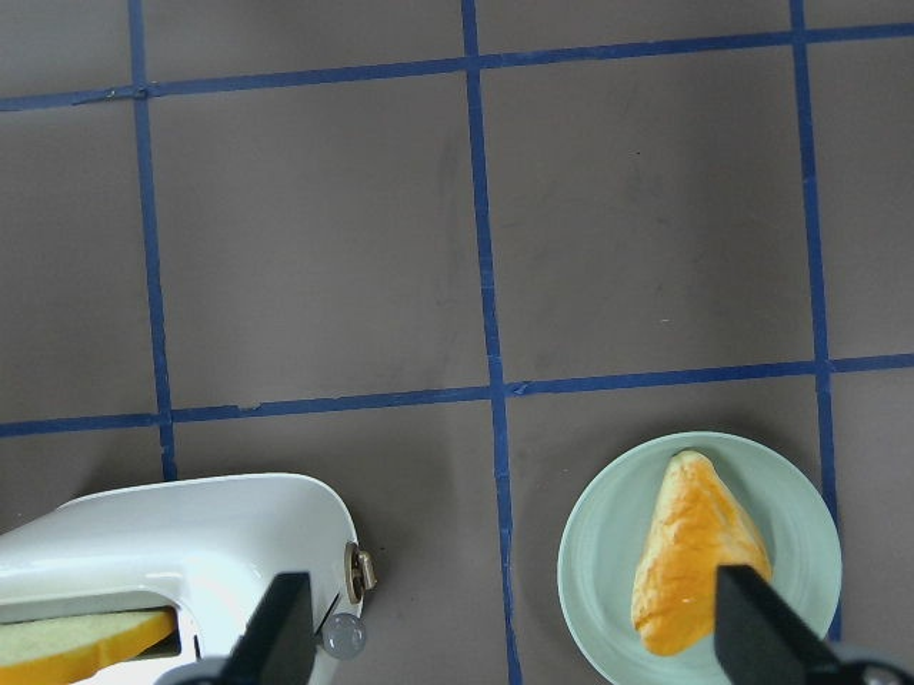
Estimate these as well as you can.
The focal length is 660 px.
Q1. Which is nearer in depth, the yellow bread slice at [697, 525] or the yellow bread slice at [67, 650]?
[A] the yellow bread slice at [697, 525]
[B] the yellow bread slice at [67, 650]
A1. [B]

